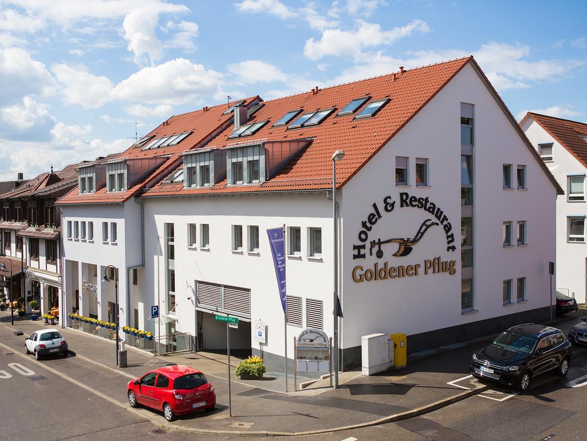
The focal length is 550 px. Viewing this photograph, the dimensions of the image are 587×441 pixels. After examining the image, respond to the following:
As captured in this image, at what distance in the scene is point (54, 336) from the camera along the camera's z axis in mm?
30544

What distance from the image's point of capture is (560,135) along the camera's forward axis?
39904 millimetres

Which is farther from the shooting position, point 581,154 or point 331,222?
point 581,154

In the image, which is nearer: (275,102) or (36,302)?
(275,102)

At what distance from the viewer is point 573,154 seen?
125 ft

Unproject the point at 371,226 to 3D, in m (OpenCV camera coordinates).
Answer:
(3.08, 0.22, 21.63)

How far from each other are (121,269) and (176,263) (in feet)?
16.3

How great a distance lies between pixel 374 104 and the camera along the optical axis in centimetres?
2559

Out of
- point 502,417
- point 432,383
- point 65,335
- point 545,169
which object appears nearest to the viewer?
point 502,417

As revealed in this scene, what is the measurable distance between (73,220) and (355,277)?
1046 inches

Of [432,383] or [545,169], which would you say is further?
[545,169]

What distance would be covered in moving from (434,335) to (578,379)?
6.02m

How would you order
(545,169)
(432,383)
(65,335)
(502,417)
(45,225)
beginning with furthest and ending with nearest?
1. (45,225)
2. (65,335)
3. (545,169)
4. (432,383)
5. (502,417)

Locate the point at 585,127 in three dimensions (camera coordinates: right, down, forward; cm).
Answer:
(2316, -734, 4391)

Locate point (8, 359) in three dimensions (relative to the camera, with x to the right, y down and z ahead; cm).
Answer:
(-1625, 787, 3063)

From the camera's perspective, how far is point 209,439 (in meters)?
15.3

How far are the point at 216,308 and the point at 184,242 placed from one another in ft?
14.4

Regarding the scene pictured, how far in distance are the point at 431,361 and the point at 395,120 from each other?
9.93m

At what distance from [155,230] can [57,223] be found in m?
15.3

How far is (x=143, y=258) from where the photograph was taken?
3300 centimetres

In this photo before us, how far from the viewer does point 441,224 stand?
2446 centimetres

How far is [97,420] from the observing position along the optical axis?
1791 cm

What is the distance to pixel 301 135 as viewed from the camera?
88.9ft
